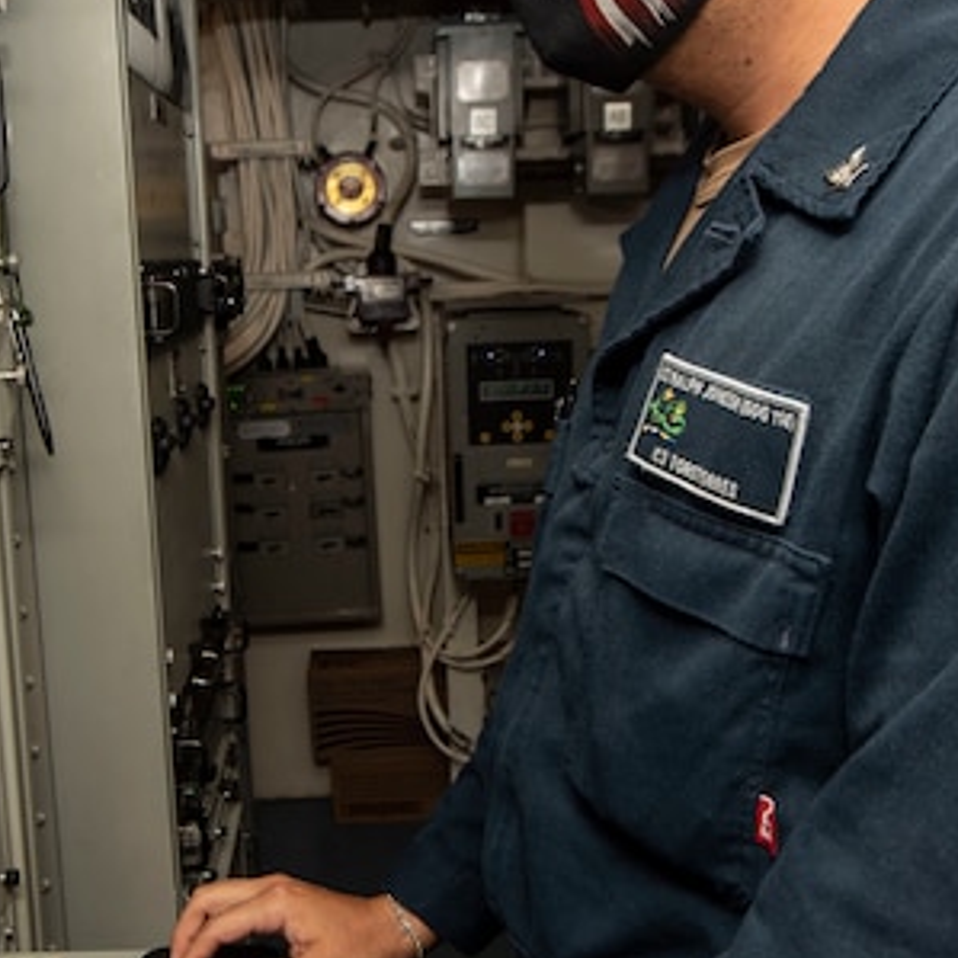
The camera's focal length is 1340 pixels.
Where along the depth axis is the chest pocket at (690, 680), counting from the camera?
I'd say 47.1 cm.
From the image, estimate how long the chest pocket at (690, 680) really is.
13.0 cm, roughly.
